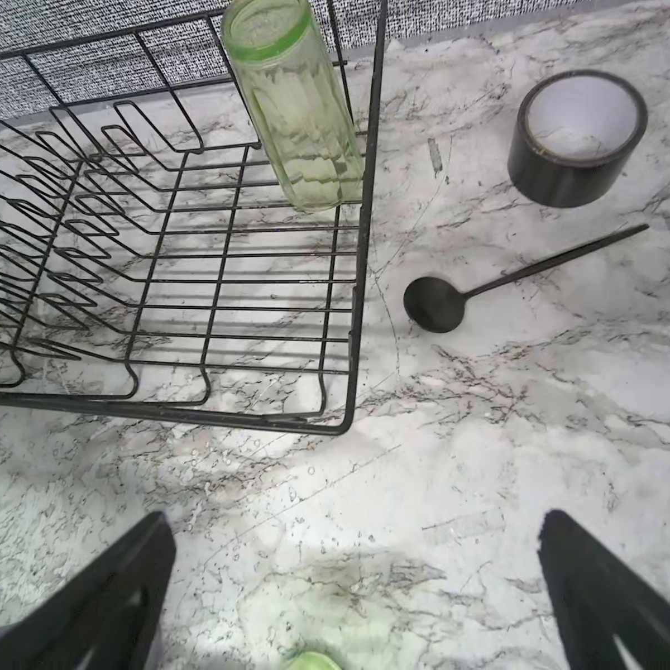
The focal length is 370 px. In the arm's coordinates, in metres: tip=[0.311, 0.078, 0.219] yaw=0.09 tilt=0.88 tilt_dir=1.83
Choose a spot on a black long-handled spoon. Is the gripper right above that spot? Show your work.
Black long-handled spoon: pixel (434, 303)
Going straight down, the gripper lands at: (410, 511)
Error right in the image: about 0.028 m
Error up in the image: about 0.149 m
Image right, in the arm's axes = (cos(yaw), sin(yaw)) = (cos(0.09), sin(0.09)) = (0.996, 0.090)
Image up, in the arm's axes = (-sin(yaw), cos(yaw)) = (-0.090, 0.996)
Move = error right * image right + error up * image up = 0.028 * (0.996, 0.090) + 0.149 * (-0.090, 0.996) = (0.014, 0.151) m
Goal = tip + move = (0.311, 0.078) + (0.014, 0.151) = (0.325, 0.229) m
Length of the move = sqrt(0.014^2 + 0.151^2) = 0.152 m
Lined up (within 0.02 m)? 0.152 >= 0.02, so no
